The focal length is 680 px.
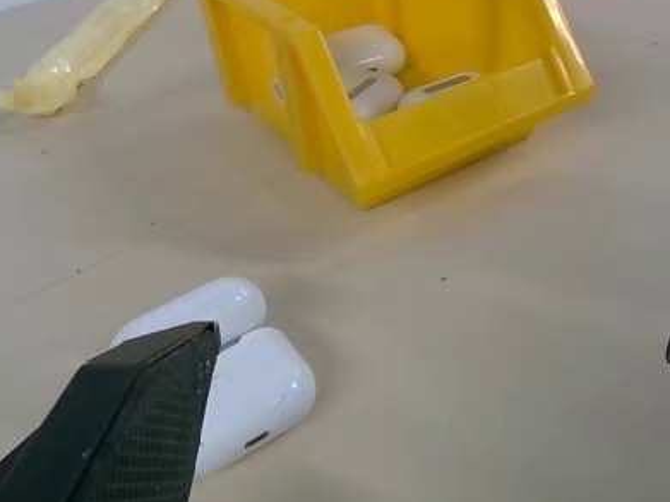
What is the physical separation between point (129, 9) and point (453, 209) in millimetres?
338

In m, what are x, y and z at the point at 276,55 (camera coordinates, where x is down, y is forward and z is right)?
(-0.079, 0.285, -0.023)

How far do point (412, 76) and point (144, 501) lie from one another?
1.070 feet

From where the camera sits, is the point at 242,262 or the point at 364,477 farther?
the point at 242,262

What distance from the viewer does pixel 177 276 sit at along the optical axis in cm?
27.4

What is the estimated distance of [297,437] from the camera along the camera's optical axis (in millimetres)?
198

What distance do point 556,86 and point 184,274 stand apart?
0.172 m

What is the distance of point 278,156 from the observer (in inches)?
13.13

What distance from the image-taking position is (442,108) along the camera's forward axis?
26.9 cm

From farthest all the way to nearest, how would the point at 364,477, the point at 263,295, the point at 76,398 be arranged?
the point at 263,295 > the point at 364,477 > the point at 76,398

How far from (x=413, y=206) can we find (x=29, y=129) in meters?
0.265

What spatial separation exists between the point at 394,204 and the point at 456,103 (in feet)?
0.157

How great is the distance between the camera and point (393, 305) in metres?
0.236

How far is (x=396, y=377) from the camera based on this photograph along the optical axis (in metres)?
0.209

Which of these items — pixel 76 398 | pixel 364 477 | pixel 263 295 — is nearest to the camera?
pixel 76 398

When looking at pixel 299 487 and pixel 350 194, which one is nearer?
pixel 299 487

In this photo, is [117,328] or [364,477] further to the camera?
[117,328]

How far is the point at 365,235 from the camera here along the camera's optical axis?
0.271m

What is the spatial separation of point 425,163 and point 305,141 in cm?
5.7

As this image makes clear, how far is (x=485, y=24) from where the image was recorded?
318mm

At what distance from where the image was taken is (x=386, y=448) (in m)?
0.188

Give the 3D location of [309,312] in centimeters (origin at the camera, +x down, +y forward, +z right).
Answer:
(2.3, 24.1, -0.9)

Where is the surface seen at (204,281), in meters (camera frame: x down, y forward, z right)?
(0.013, 0.268, -0.051)
